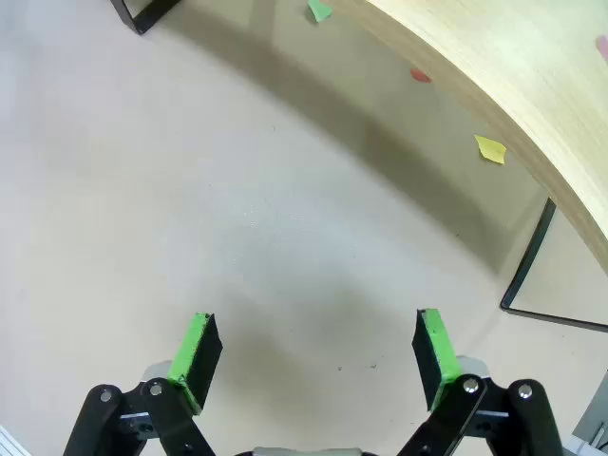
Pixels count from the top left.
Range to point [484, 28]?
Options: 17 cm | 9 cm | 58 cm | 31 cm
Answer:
9 cm
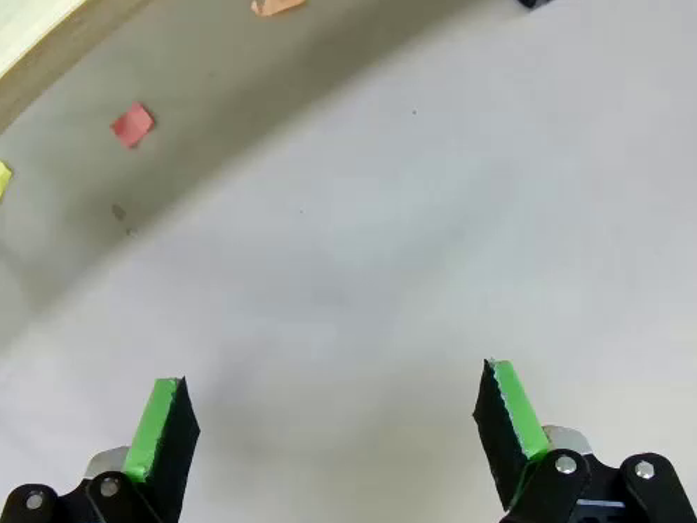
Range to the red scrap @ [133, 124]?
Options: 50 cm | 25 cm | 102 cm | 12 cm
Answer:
25 cm
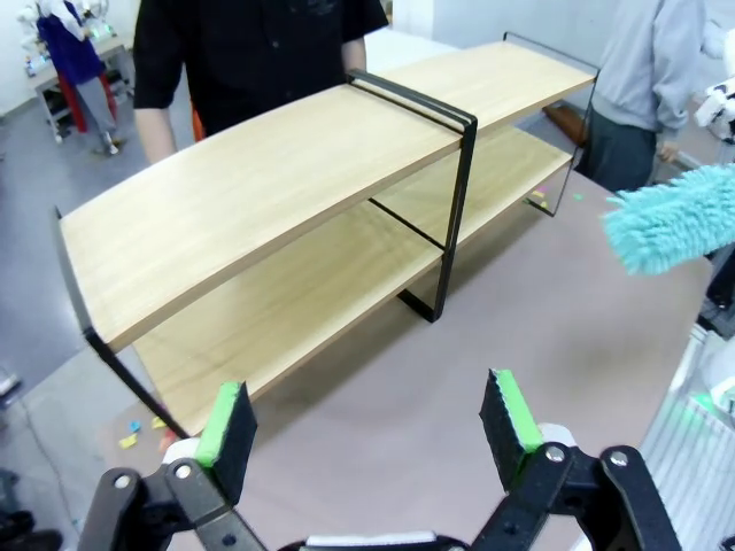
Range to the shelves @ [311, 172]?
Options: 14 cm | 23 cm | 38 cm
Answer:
38 cm
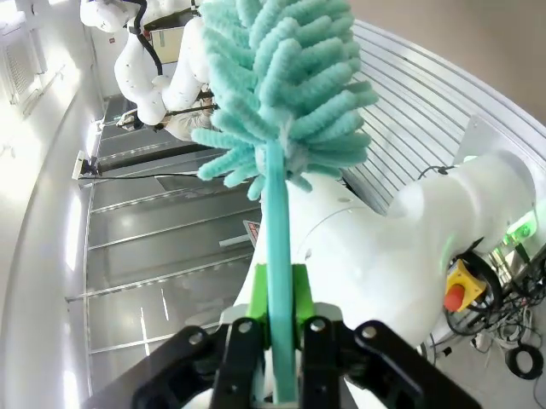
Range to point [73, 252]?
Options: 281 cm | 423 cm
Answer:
281 cm
